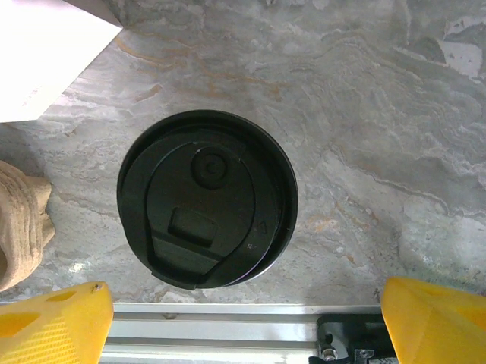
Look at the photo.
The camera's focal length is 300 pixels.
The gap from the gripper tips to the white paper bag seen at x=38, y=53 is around 20 cm.
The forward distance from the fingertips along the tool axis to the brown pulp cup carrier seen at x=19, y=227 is 11 cm.
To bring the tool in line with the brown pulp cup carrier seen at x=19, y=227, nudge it left.
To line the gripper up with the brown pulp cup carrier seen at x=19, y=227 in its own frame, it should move 17 cm left and 5 cm down.
